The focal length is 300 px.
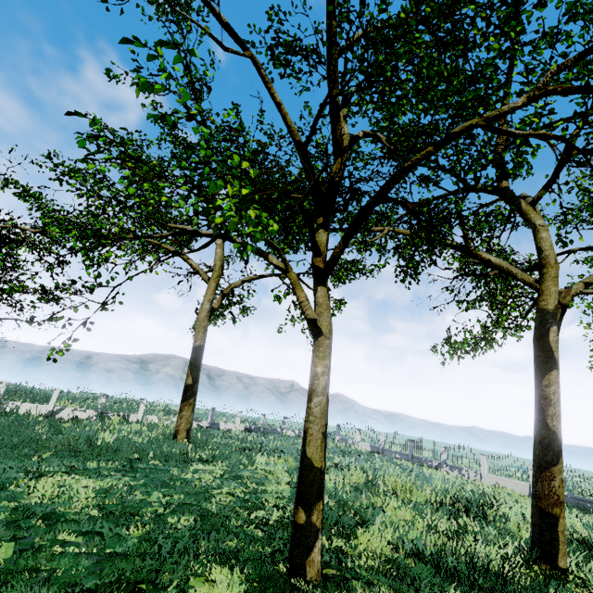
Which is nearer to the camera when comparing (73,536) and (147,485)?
(73,536)

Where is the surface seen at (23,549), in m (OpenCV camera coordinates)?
(-5.79, 5.38, 6.29)

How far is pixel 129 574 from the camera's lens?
5.98 m

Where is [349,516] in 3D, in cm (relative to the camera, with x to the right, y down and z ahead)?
(198, 818, 1102)

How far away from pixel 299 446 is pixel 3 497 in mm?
21029

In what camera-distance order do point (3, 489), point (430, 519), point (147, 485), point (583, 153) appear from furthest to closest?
1. point (430, 519)
2. point (147, 485)
3. point (3, 489)
4. point (583, 153)

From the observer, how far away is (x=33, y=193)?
2577 centimetres

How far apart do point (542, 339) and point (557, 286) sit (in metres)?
2.33

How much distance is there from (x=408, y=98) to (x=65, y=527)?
1406 cm

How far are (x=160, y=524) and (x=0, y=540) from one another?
338 centimetres

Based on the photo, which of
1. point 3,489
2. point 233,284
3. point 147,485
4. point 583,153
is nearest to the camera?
point 583,153

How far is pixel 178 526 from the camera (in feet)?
27.8

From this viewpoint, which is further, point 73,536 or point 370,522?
point 370,522

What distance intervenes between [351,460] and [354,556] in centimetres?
1613

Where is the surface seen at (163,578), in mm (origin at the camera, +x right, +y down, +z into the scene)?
(-2687, 5702, 5992)

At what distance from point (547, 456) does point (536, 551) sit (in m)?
2.94

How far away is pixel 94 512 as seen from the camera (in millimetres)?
8547

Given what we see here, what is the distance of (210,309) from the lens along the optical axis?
902 inches

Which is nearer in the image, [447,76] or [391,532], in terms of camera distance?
[447,76]

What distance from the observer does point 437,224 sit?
38.1 feet

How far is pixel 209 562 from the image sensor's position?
6949 mm

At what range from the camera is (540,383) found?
10.7 m

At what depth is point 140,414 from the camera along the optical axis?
85.5ft
